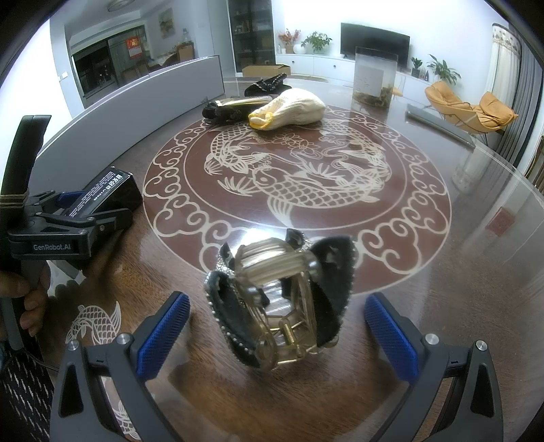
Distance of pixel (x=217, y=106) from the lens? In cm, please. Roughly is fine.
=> about 26 centimetres
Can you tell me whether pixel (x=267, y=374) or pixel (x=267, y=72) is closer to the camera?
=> pixel (x=267, y=374)
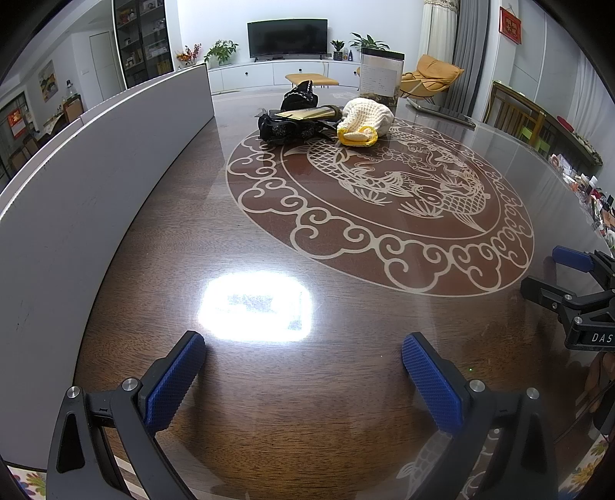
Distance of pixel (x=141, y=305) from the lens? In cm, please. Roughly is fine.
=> about 14 centimetres
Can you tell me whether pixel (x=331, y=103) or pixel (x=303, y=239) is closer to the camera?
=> pixel (x=303, y=239)
